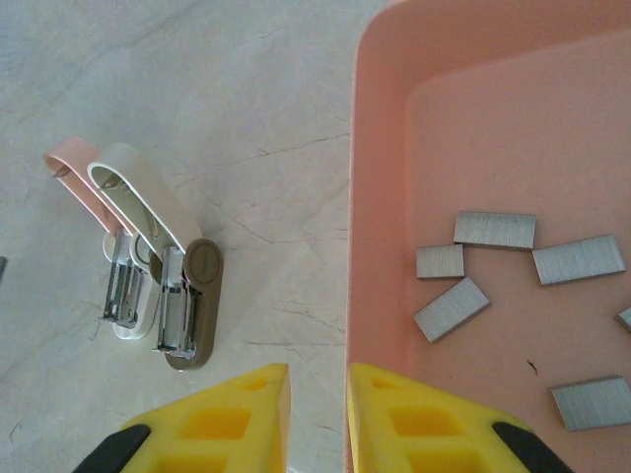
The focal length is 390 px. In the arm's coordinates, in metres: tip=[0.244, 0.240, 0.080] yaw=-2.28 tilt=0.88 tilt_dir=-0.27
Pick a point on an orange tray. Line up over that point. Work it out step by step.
Orange tray: pixel (357, 196)
Going straight down, the gripper lands at: (396, 376)
Gap right in the image ≈ 0.004 m
Gap up in the image ≈ 0.058 m
Image right, in the arm's axes = (cos(yaw), sin(yaw)) = (cos(-2.28), sin(-2.28)) = (-0.651, -0.759)
Image up, in the arm's axes = (-sin(yaw), cos(yaw)) = (0.759, -0.651)
Move = gap right × image right + gap up × image up = 0.004 × (-0.651, -0.759) + 0.058 × (0.759, -0.651) = (0.041, -0.041) m
New position = tip + move = (0.244, 0.240) + (0.041, -0.041) = (0.285, 0.199) m
Length of the move = √(0.041² + (-0.041)²) = 0.058 m
Lined up already (within 0.02 m)? 0.058 ≥ 0.02, so no
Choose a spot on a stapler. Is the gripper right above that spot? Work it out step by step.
Stapler: pixel (187, 286)
Going straight down, the gripper lands at: (396, 376)
Gap right in the image ≈ -0.095 m
Gap up in the image ≈ 0.042 m
Image right, in the arm's axes = (cos(yaw), sin(yaw)) = (cos(-2.28), sin(-2.28)) = (-0.651, -0.759)
Image up, in the arm's axes = (-sin(yaw), cos(yaw)) = (0.759, -0.651)
Move = gap right × image right + gap up × image up = -0.095 × (-0.651, -0.759) + 0.042 × (0.759, -0.651) = (0.094, 0.045) m
New position = tip + move = (0.244, 0.240) + (0.094, 0.045) = (0.338, 0.285) m
Length of the move = √(0.094² + 0.045²) = 0.104 m
Lined up (within 0.02 m)? 0.104 ≥ 0.02, so no
